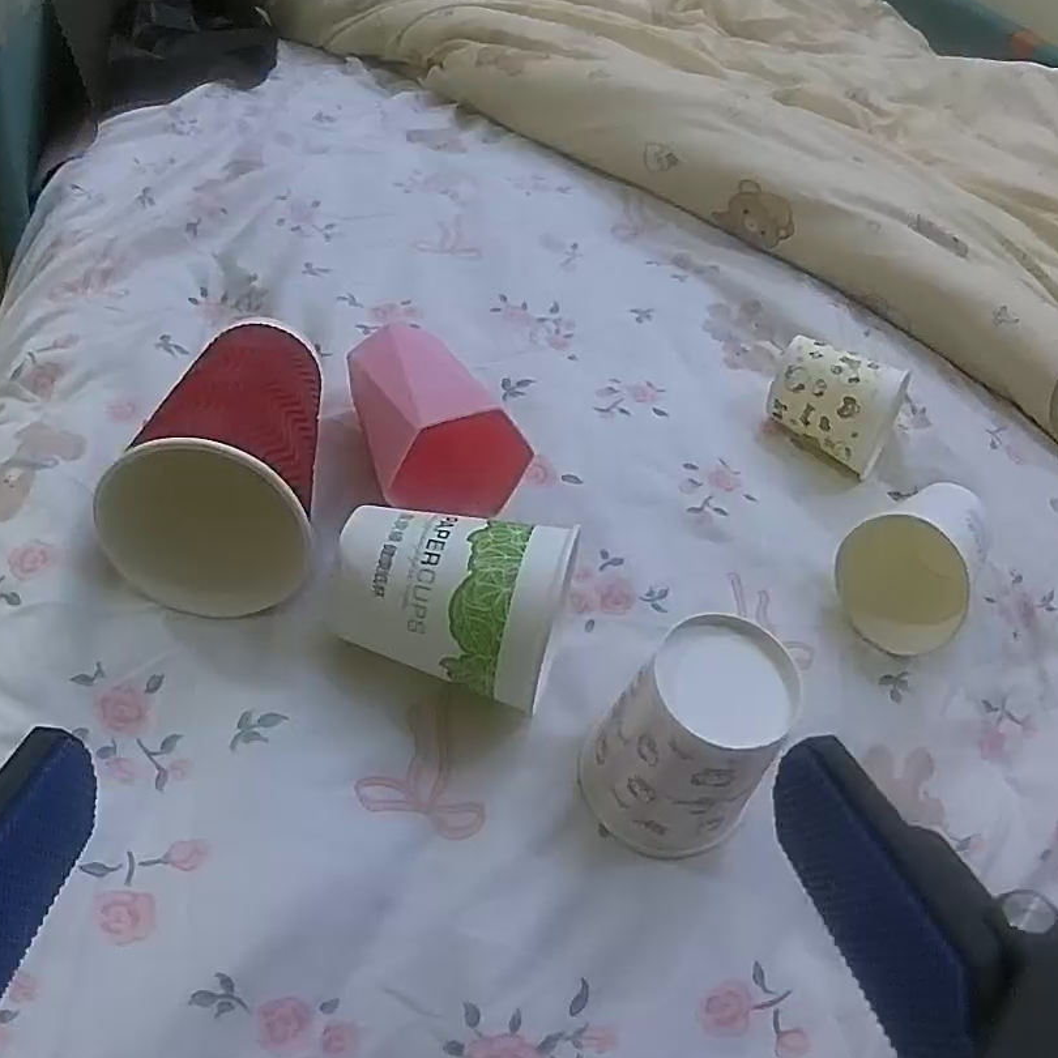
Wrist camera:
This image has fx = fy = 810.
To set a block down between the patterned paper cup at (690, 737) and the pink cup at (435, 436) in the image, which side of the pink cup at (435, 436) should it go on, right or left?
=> Right
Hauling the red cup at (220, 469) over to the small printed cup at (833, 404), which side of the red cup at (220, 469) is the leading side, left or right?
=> Right
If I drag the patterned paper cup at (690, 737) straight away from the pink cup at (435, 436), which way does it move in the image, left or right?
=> Right
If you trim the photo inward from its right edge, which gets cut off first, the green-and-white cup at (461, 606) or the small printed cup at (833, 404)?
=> The small printed cup
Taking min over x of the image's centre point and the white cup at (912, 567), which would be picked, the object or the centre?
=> The centre
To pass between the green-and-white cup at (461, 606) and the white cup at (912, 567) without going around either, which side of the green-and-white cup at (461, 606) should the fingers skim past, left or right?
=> Right
